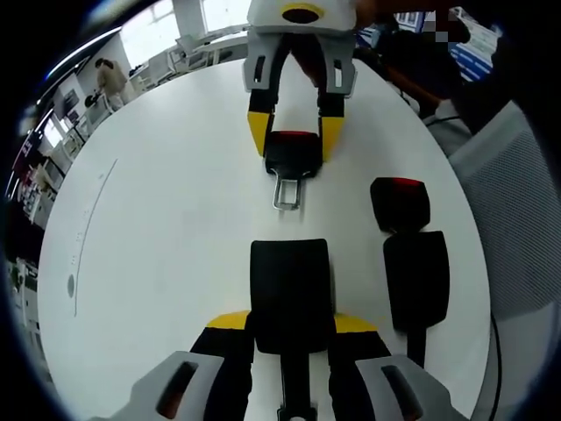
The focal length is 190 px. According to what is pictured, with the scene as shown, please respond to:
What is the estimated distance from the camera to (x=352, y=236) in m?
0.156

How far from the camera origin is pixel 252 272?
11.1cm

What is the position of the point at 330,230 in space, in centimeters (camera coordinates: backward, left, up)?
(-15.9, -3.4, -0.5)

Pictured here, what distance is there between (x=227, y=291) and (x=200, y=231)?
0.207ft

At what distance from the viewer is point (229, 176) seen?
186 millimetres

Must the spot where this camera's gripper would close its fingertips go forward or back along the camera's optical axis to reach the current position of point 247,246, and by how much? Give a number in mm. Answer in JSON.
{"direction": "forward", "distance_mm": 39}

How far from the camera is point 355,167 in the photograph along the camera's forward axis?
186mm

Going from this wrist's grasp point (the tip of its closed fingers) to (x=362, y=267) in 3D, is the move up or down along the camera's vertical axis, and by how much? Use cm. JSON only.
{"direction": "up", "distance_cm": 2.3}

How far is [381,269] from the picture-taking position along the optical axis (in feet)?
0.468

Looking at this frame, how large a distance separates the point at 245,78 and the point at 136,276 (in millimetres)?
227

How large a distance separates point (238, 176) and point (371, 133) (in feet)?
0.585

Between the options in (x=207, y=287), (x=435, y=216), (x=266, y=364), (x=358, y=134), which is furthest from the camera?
(x=358, y=134)

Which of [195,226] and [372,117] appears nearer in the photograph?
[195,226]

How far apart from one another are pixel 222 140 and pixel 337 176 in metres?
0.151

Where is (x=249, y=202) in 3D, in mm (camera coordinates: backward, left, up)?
(-172, 39, 21)

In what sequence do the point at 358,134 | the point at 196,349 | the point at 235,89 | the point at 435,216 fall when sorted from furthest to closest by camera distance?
1. the point at 235,89
2. the point at 358,134
3. the point at 435,216
4. the point at 196,349

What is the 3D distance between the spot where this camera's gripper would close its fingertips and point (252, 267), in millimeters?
42

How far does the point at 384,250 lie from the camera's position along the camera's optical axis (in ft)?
0.427

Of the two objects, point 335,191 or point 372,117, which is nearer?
point 335,191

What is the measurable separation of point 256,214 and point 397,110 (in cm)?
30.2

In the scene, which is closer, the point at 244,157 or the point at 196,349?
the point at 196,349

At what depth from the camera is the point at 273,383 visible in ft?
0.353

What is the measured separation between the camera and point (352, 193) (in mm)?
173

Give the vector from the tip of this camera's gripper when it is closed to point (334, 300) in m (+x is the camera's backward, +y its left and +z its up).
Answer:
(-0.019, -0.031, -0.001)

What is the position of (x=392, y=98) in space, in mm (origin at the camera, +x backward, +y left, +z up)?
(-262, -198, 245)

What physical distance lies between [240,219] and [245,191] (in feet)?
0.099

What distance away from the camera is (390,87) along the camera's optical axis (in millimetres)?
288
